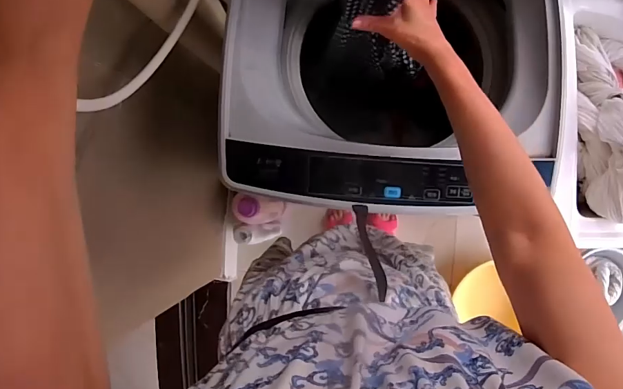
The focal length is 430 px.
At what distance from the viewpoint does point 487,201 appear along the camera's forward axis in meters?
0.402

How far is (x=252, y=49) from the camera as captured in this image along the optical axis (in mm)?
620

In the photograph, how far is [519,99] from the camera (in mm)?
600

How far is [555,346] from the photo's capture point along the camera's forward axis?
262mm

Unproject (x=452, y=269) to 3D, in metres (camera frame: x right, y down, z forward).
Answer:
(0.500, 0.278, 1.456)

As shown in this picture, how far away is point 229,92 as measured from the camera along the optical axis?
2.053 ft

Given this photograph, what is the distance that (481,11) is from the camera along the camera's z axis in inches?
27.91

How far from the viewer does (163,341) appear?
5.132ft

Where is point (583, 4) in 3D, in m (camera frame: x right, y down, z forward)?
(0.544, -0.374, 0.663)

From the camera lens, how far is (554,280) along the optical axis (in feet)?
0.971

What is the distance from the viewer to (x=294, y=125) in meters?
0.646
